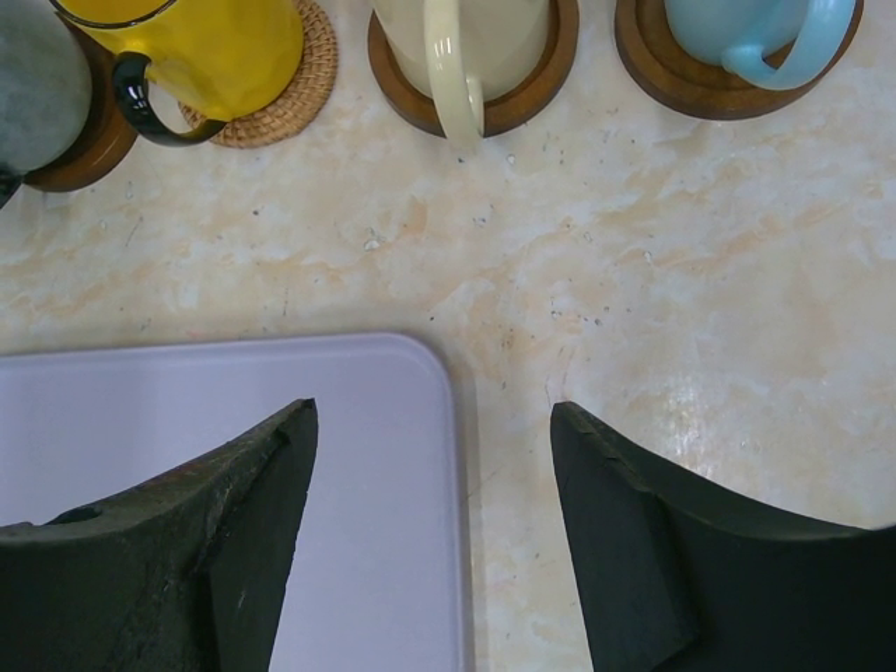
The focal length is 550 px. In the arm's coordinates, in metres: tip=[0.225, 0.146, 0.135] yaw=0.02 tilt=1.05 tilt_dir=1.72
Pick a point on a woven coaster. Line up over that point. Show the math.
Woven coaster: at (294, 111)
Where the gripper would land: (489, 423)
Gap right in the picture ≈ -0.104 m
Gap up in the picture ≈ 0.167 m
Picture right, in the arm's axes = (cos(yaw), sin(yaw)) = (cos(0.02), sin(0.02)) = (1.000, 0.020)
Picture up, in the arm's axes = (-sin(yaw), cos(yaw)) = (-0.020, 1.000)
Move = gap right · picture right + gap up · picture up = -0.104 · (1.000, 0.020) + 0.167 · (-0.020, 1.000) = (-0.107, 0.165) m
Target = tip + move = (0.225, 0.146) + (-0.107, 0.165) = (0.118, 0.311) m
Length of the move = √((-0.107)² + 0.165²) = 0.197 m
Lined up already (within 0.02 m)? 0.197 ≥ 0.02, so no
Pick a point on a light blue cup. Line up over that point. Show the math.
Light blue cup: at (730, 34)
Where the gripper would land: (489, 423)
Gap right in the picture ≈ 0.108 m
Gap up in the picture ≈ 0.161 m
Picture right, in the arm's axes = (cos(yaw), sin(yaw)) = (cos(0.02), sin(0.02)) = (1.000, 0.020)
Picture up, in the arm's axes = (-sin(yaw), cos(yaw)) = (-0.020, 1.000)
Move = gap right · picture right + gap up · picture up = 0.108 · (1.000, 0.020) + 0.161 · (-0.020, 1.000) = (0.105, 0.163) m
Target = tip + move = (0.225, 0.146) + (0.105, 0.163) = (0.330, 0.309) m
Length of the move = √(0.105² + 0.163²) = 0.194 m
Lined up already (within 0.02 m)? 0.194 ≥ 0.02, so no
